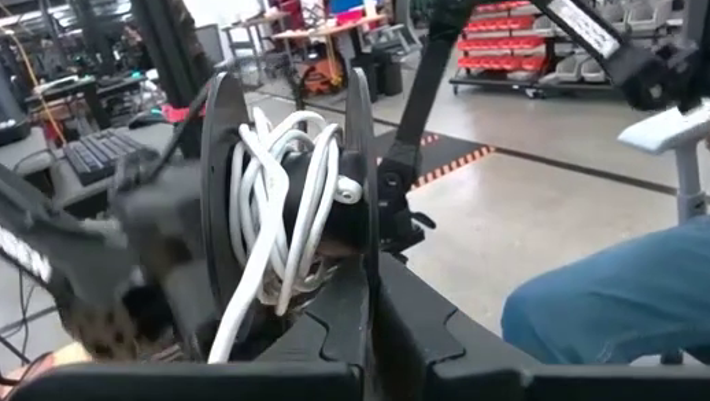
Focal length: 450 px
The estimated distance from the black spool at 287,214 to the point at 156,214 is 14.3 cm.
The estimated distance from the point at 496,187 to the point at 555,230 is 49.9 cm.
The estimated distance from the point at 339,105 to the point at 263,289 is 445.2 cm.
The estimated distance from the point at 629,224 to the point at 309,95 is 378.2 cm.
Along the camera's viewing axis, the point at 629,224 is 183.4 cm out.
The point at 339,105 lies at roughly 446.1 cm from the camera.
